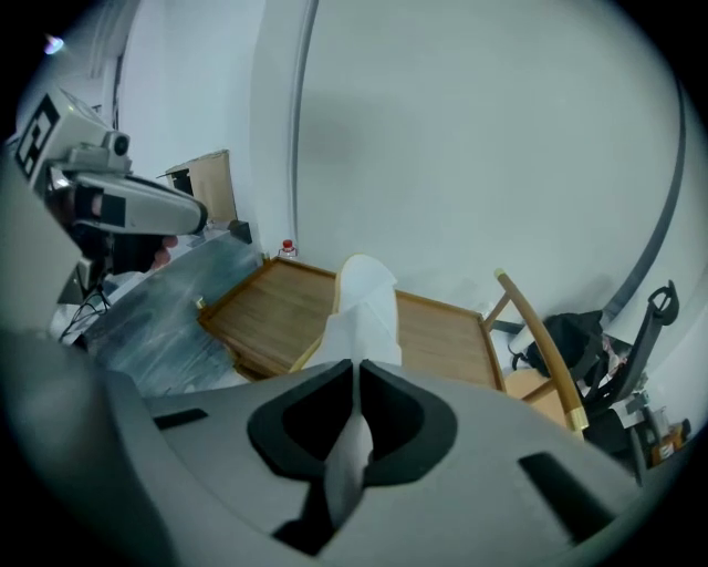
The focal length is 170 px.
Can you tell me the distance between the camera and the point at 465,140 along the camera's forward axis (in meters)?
0.339

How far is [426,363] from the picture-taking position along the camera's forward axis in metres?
0.300

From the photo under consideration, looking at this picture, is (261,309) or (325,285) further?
(325,285)

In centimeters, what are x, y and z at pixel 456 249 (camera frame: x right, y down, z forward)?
(36.1, -10.2, 52.8)

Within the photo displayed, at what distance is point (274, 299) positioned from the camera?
15.39 inches

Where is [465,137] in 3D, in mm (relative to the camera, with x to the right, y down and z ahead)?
(316, -398, 335)

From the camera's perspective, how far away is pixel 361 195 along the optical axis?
0.507 metres

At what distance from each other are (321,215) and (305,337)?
1.369 ft

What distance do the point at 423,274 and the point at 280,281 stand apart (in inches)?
19.58

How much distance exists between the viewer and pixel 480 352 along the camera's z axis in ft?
1.060

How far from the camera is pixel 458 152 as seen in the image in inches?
14.37

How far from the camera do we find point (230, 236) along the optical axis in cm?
36.7

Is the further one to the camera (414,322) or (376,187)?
(376,187)

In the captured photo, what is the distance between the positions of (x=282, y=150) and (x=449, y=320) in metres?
0.700

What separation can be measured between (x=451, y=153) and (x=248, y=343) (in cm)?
69.5

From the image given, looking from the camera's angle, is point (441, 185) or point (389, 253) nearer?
point (441, 185)

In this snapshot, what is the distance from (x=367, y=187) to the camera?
1.608 feet
